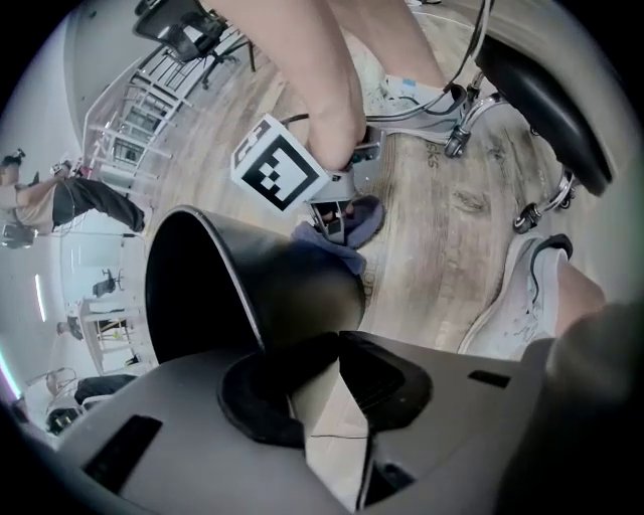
[INFO] farther object (the surface at [386, 236] | the surface at [276, 166]): the surface at [386, 236]
[INFO] Euclidean the surface at [276, 166]–the surface at [307, 238]: 12.7 centimeters
[INFO] depth at the surface at [401, 303]: 25.2 centimeters
[INFO] camera depth of the surface at [307, 238]: 23.2 centimeters
[INFO] camera-to-surface at [414, 155] distance: 25.3 centimeters
